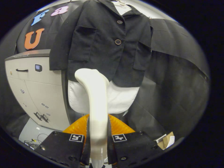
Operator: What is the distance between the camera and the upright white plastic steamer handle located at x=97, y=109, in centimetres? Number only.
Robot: 10.8
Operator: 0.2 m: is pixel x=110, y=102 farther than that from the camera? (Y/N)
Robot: Y.
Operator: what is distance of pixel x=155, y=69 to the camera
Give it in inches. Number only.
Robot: 31.1
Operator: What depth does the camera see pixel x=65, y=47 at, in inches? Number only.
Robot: 7.5
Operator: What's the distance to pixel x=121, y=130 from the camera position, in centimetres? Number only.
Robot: 8.1
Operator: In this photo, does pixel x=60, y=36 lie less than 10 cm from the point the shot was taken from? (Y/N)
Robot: N.
